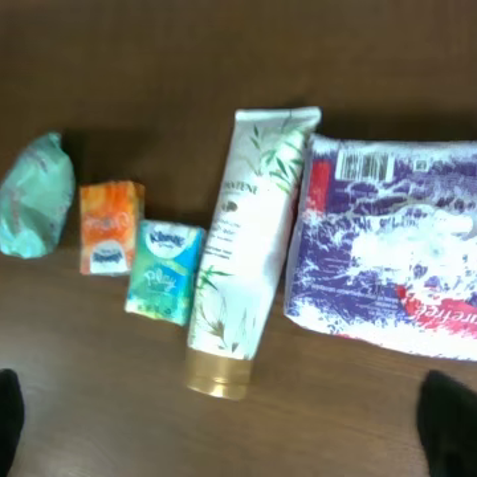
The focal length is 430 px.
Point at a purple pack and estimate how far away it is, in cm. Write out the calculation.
Location: (410, 251)
Edges: (397, 349), (425, 144)
Size in pixels = √((425 − 397)² + (349 − 144)²) = 207 px
Real size ≈ 12.0 cm
Depth = focal length × real size / size in pixels = 430 × 12.0 / 207 = 24.9 cm
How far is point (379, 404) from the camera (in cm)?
29.5
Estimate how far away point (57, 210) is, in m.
0.383
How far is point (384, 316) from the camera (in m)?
0.247
